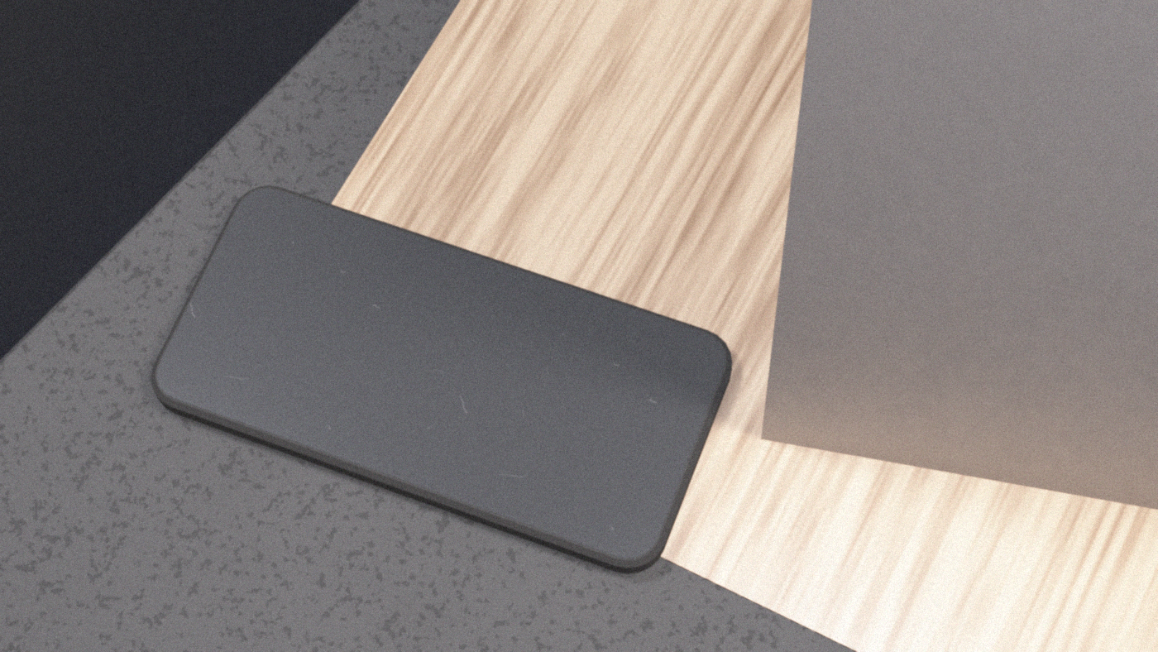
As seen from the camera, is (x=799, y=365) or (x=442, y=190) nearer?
(x=799, y=365)

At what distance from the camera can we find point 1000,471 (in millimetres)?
558

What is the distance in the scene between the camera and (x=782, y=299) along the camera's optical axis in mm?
491

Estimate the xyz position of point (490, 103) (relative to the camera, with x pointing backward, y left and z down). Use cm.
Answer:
(-61.8, 2.6, -6.4)

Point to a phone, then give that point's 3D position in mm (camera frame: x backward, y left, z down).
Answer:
[447, 377], at (-574, 35, 14)

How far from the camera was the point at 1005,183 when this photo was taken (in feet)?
1.388

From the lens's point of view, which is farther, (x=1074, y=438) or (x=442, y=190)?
(x=442, y=190)

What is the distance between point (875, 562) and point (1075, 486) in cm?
5.6

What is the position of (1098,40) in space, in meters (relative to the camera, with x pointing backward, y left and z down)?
(-0.372, -0.090, -0.050)

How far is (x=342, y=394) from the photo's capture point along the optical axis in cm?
57.3

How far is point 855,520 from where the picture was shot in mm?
562

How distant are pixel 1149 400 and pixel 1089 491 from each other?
0.209 feet

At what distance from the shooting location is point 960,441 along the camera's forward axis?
546 millimetres

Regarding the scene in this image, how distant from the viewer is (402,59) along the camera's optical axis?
0.627 metres

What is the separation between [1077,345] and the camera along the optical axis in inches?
18.98

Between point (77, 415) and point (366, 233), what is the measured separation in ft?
0.305

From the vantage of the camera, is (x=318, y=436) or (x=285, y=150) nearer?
(x=318, y=436)

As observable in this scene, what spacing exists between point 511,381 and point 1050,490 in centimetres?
14.5
